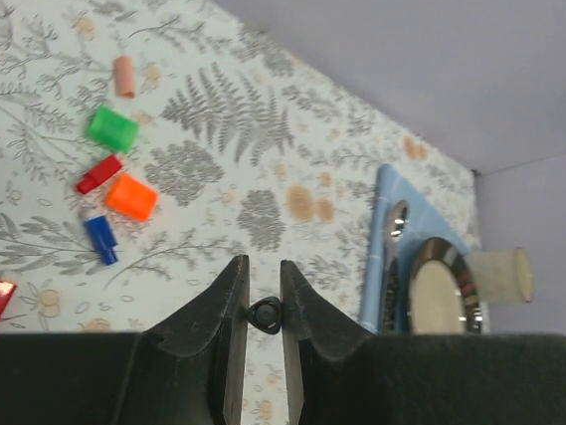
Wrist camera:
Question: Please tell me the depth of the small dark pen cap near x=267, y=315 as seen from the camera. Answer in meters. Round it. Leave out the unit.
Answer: 0.13

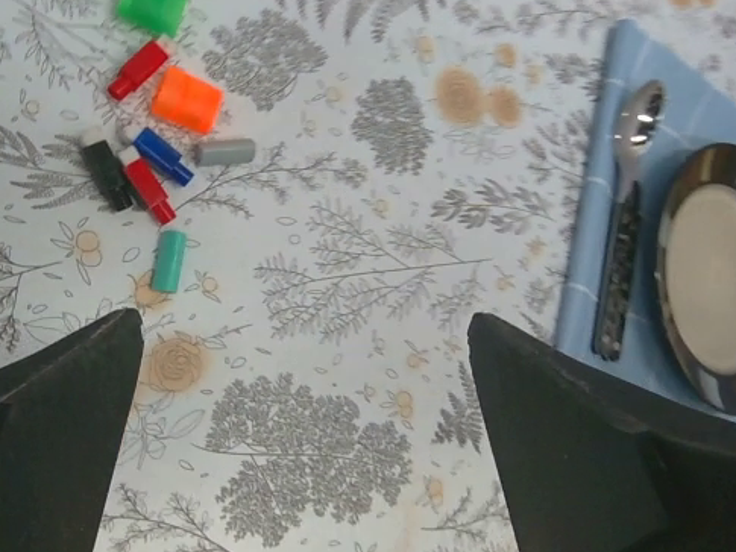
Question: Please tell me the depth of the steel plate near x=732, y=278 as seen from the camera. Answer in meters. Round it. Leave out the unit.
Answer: 0.54

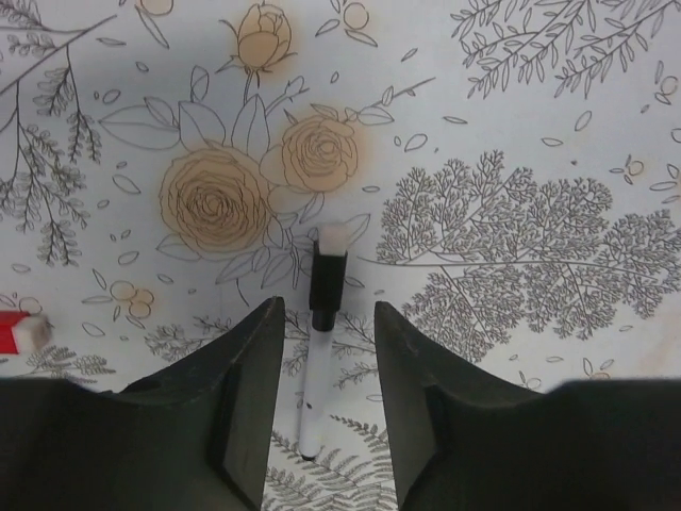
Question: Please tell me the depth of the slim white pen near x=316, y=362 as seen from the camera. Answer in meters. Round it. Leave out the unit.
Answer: 0.18

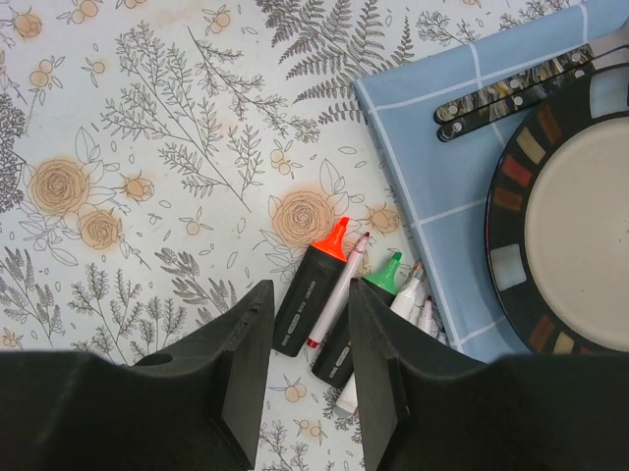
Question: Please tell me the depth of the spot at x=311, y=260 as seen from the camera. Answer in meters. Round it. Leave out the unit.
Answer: 0.25

